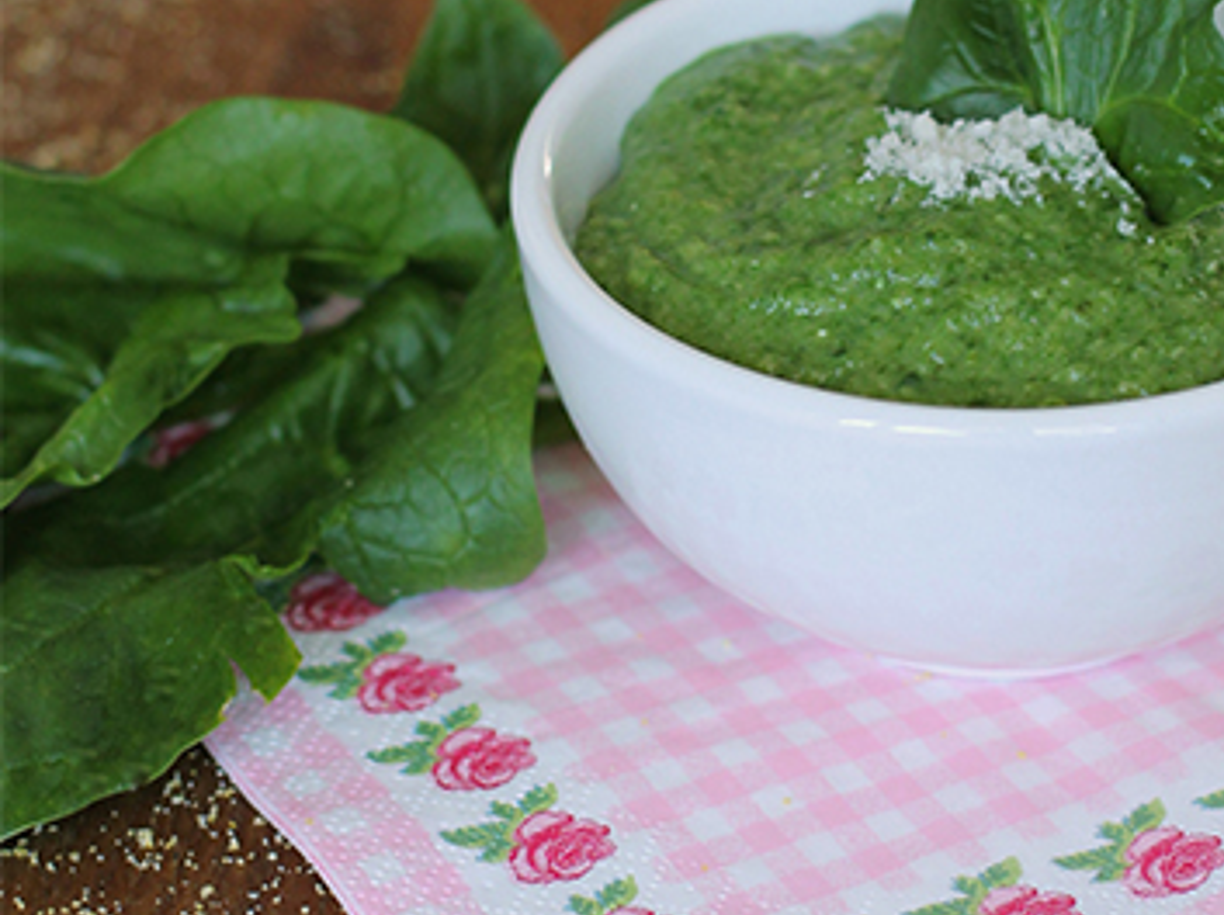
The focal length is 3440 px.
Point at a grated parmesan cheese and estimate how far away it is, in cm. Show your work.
Location: (986, 154)
Edges: (868, 150), (1107, 161)
Size in pixels = sqrt((1107 - 868)^2 + (161 - 150)^2) = 239 px
True size ≈ 2.9 cm
Distance from the camera = focal length * true size / size in pixels = 3440 * 2.9 / 239 = 41.7 cm
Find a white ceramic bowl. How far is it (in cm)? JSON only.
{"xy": [1000, 476], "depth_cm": 38.6}
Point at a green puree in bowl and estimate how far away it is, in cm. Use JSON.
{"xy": [972, 240], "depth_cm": 40.5}
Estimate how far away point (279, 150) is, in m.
0.470
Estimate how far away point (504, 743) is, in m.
0.421
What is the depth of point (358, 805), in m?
0.411
